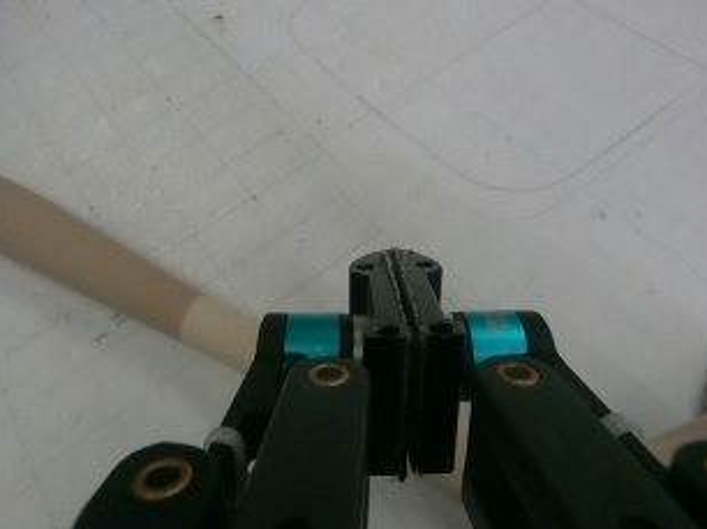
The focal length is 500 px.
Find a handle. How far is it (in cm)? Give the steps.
Location: (58, 248)
Edges: (75, 289), (105, 234)
Apparent size = sqrt((105 - 75)^2 + (289 - 234)^2) = 63 px
Actual size: about 1.9 cm
Depth = focal length * actual size / apparent size = 500 * 1.9 / 63 = 15.1 cm
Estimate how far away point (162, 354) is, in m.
0.15
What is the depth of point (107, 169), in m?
0.18
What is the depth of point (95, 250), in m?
0.16
